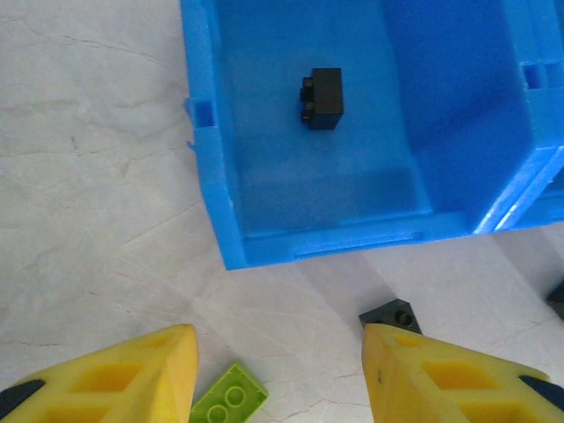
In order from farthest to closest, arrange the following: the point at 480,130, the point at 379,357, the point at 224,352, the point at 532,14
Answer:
1. the point at 224,352
2. the point at 480,130
3. the point at 532,14
4. the point at 379,357

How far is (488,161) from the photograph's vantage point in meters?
0.18

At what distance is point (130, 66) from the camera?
25.6 cm

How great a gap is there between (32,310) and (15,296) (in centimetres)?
1.5

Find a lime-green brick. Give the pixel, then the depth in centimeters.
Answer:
(227, 397), 22.4 centimeters

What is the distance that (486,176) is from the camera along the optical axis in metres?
0.18

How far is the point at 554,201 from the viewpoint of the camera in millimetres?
203

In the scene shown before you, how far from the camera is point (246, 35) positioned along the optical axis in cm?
26.2

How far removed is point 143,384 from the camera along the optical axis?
0.06m

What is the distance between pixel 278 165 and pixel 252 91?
0.06 meters

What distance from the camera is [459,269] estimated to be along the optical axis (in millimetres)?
252

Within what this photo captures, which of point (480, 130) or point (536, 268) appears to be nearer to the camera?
point (480, 130)

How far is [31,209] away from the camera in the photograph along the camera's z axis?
0.792 feet

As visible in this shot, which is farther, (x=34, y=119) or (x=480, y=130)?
(x=34, y=119)

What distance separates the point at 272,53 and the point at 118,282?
202mm

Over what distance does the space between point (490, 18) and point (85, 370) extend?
21.2 cm

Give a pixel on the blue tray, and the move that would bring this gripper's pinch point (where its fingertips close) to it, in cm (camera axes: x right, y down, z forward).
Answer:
(264, 248), offset (-0.7, -1.5, 9.7)

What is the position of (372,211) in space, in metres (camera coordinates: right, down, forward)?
(0.069, -0.001, 0.250)

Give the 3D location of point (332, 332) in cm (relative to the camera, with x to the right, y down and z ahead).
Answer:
(3.9, 8.4, 24.3)
